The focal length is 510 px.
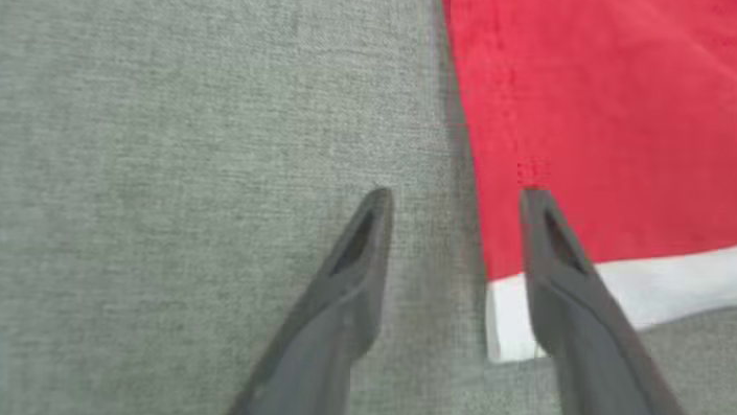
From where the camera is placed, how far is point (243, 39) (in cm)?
12.9

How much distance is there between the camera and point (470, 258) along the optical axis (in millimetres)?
126

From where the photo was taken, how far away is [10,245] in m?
0.110

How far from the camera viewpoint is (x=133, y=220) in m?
0.115

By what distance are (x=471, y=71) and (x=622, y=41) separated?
48 millimetres

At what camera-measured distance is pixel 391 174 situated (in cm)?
12.7

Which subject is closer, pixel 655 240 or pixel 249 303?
pixel 249 303

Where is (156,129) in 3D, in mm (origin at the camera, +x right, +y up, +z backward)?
(-46, 18, -120)

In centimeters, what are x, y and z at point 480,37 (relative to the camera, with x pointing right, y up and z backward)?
(3.2, 4.9, -14.2)

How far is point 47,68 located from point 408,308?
0.095 meters

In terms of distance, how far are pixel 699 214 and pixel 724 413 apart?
5.7cm

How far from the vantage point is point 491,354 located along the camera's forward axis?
0.120 m

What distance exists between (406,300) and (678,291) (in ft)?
0.256

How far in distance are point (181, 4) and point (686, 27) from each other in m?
0.159

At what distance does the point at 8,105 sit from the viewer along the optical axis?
0.116 meters

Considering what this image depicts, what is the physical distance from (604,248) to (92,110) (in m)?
0.129

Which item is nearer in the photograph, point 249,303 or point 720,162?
point 249,303

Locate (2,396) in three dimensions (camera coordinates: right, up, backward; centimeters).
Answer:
(-6.5, -3.3, -10.3)

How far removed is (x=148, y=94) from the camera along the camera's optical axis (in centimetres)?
12.1

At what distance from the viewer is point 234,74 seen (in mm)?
126

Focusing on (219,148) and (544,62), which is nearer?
(219,148)
